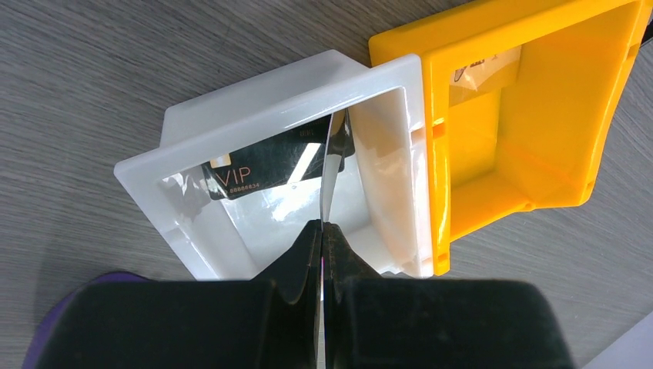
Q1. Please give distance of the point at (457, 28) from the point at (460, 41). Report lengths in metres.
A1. That's roughly 0.035 m.

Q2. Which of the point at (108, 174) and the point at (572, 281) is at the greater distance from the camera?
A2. The point at (572, 281) is further away.

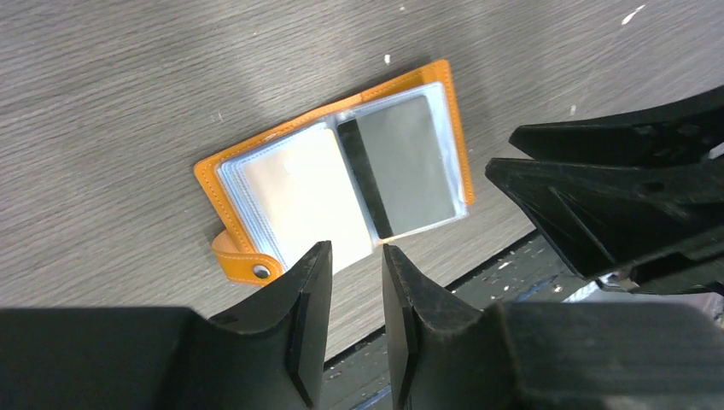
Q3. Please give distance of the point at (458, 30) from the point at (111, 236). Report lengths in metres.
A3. That's roughly 0.235 m.

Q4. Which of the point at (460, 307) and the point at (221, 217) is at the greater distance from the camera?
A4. The point at (221, 217) is further away.

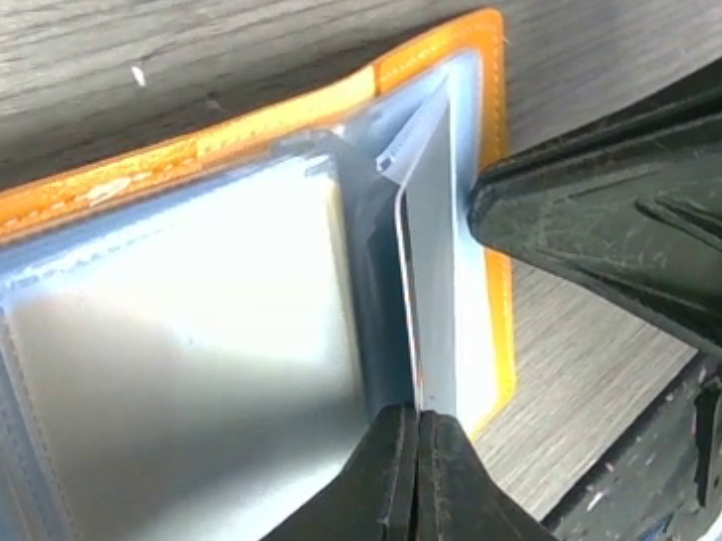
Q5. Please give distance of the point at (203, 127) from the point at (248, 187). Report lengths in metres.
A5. That's roughly 0.019 m.

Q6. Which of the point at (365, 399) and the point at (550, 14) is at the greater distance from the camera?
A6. The point at (550, 14) is further away.

